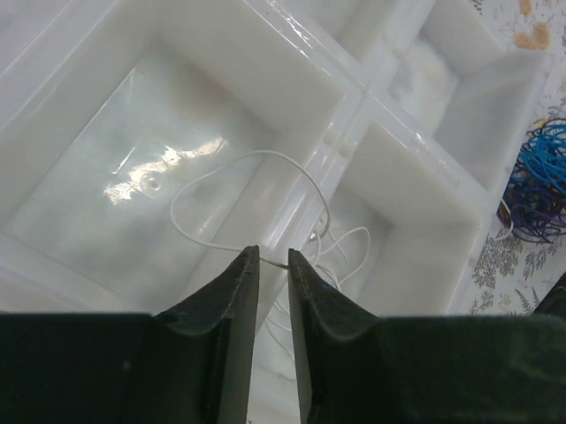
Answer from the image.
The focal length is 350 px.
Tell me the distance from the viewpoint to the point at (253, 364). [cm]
roughly 23.0 centimetres

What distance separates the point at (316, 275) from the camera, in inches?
roughly 4.3 inches

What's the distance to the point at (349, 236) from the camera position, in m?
roughly 0.269 metres

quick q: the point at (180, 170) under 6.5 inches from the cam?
no

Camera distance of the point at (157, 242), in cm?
roughly 21.0 centimetres

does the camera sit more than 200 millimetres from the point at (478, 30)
yes

